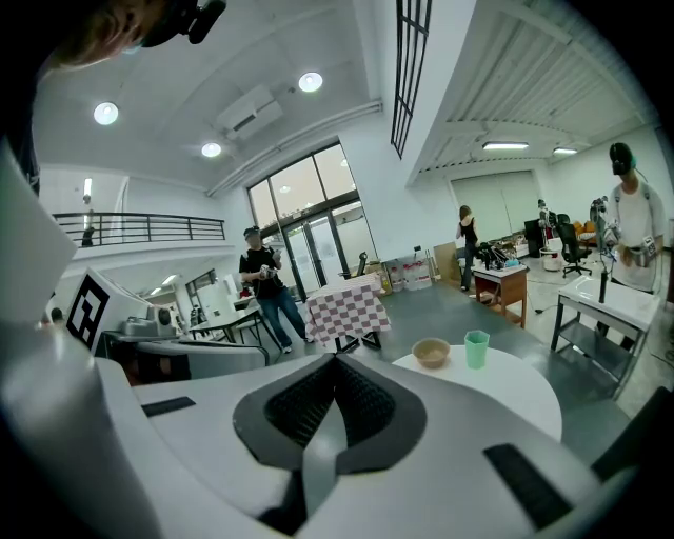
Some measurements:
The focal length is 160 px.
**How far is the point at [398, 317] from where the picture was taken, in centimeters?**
221.9

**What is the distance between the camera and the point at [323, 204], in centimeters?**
418.6

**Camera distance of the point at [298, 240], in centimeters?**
452.8

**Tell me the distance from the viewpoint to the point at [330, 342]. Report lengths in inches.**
81.4

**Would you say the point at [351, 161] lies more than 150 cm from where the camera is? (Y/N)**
Y

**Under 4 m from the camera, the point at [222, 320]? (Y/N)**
Y

